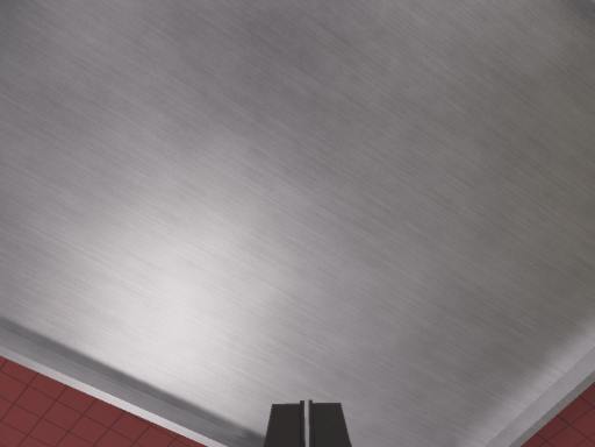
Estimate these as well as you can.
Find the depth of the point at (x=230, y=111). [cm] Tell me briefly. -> Somewhere near 18.8 cm.
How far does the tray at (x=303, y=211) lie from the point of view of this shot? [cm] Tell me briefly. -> Roughly 20.5 cm.
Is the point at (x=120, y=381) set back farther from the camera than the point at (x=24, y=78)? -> yes
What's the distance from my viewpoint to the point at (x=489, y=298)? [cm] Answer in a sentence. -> That's 22.3 cm.
